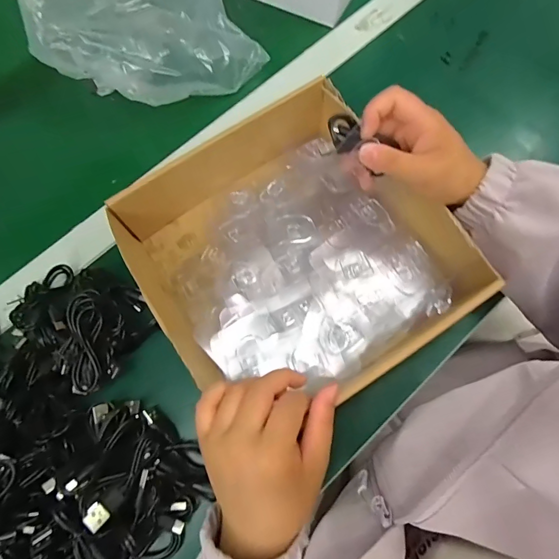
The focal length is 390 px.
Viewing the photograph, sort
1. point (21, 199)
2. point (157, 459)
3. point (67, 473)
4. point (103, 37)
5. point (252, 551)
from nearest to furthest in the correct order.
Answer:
point (252, 551), point (67, 473), point (157, 459), point (103, 37), point (21, 199)

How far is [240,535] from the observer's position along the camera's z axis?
0.254 m

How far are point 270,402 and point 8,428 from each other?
21.6 centimetres

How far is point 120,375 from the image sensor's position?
338 millimetres

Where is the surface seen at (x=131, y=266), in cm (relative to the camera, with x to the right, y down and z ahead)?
(-12.0, -1.0, 31.6)

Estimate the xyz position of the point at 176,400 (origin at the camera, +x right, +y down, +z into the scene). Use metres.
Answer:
(-0.097, 0.114, 0.368)

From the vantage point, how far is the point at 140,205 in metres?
0.358

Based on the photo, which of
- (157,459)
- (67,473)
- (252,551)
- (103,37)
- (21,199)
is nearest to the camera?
(252,551)

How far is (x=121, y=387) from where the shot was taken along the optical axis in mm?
340

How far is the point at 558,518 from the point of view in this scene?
14.9cm

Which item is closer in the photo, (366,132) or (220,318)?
(366,132)

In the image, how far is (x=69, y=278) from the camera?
0.380m

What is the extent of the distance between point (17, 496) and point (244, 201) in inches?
11.75

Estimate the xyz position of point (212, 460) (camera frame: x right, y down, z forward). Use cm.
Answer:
(-4.5, 12.1, 26.1)

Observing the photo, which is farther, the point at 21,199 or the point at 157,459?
the point at 21,199

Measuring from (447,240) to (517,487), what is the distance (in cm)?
22.9

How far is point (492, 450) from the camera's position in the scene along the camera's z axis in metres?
0.170

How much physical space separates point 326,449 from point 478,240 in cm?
20.9

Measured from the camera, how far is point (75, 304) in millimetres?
328

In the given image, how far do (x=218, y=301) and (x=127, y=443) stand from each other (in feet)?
0.451

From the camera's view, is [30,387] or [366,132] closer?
[366,132]

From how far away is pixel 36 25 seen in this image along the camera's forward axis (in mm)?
358

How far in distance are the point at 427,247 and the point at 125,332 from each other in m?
0.285
